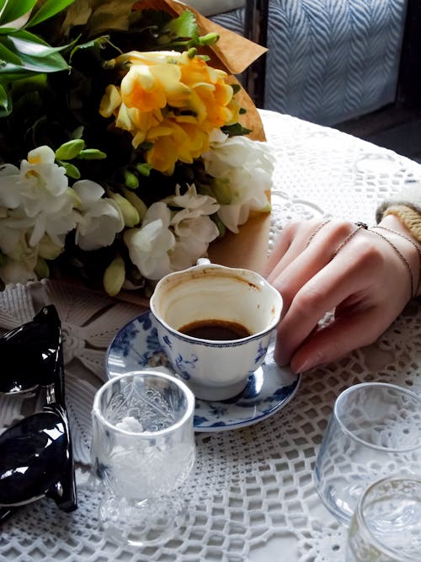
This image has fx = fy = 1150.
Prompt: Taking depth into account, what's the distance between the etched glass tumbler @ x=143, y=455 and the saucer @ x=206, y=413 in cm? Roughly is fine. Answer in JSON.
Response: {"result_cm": 8}

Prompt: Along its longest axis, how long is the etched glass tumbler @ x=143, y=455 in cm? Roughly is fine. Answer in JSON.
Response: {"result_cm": 9}

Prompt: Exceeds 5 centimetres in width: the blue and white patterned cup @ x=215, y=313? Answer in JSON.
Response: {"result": true}

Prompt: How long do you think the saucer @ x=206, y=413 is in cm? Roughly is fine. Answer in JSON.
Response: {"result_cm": 11}

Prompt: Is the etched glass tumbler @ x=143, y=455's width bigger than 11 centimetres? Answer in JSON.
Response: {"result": false}

